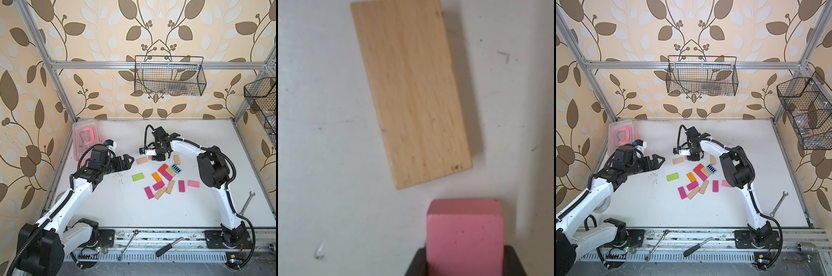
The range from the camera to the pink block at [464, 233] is 8.1 centimetres.
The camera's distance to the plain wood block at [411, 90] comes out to 8.1 centimetres.
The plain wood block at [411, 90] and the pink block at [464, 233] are 5.2 centimetres apart.
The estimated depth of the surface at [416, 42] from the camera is 8.0 centimetres.
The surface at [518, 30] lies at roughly 9.3 centimetres from the camera.
